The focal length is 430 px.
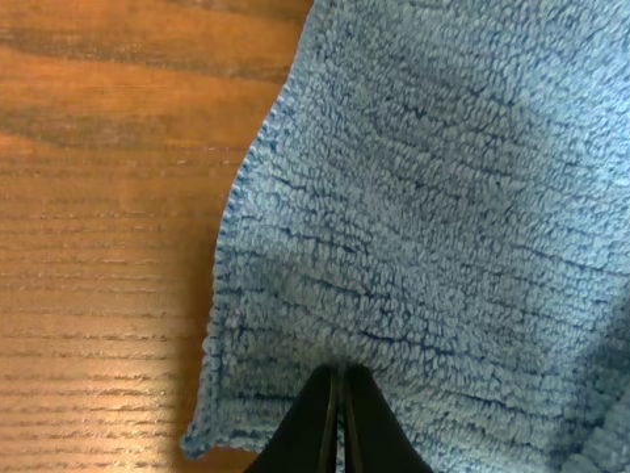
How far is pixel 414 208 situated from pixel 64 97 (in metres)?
0.08

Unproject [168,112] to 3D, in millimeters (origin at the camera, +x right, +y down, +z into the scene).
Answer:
(-33, -28, 99)

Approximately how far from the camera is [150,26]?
0.10 m

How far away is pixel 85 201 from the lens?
0.10 metres

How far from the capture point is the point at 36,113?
98 millimetres

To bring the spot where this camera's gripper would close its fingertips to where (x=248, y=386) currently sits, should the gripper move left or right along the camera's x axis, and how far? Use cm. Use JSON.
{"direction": "left", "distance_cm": 1.9}

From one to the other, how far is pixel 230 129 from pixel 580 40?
8.6cm

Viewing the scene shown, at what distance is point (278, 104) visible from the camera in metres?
0.10

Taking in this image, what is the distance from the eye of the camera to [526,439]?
0.10 metres

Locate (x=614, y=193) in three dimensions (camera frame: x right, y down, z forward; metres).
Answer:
(0.072, -0.010, 0.098)

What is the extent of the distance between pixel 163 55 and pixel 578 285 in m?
0.11

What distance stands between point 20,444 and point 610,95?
0.515 ft

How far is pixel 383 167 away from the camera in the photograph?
0.10 m

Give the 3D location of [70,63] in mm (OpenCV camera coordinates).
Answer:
(-55, -39, 98)

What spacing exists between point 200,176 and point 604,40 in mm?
101

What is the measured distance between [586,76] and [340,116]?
6.0cm

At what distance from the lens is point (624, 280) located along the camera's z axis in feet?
0.32

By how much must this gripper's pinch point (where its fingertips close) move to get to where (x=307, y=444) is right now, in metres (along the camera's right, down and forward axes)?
(-0.005, -0.004, -0.034)

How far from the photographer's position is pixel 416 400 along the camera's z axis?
9.7 cm

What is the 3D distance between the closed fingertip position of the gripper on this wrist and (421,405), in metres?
0.02

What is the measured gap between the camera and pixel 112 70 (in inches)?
3.88
